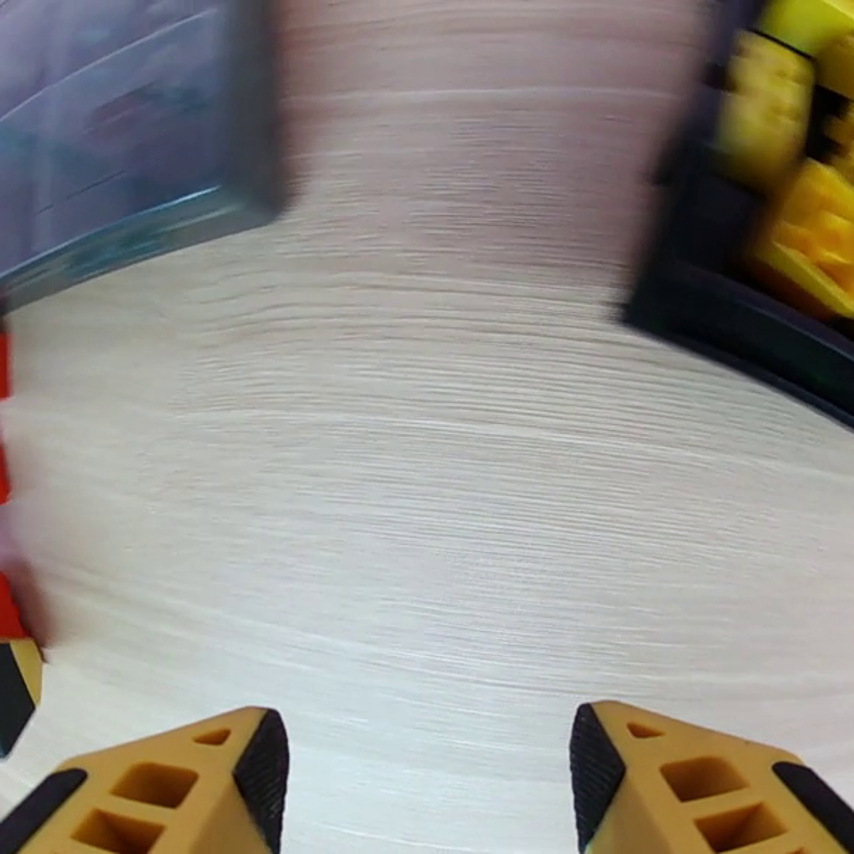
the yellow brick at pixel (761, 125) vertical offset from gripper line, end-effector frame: 0.109 meters up
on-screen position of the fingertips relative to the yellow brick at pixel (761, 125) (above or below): below
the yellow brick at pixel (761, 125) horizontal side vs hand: right
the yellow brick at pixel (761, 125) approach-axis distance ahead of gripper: 0.111 meters
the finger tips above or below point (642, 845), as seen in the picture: above
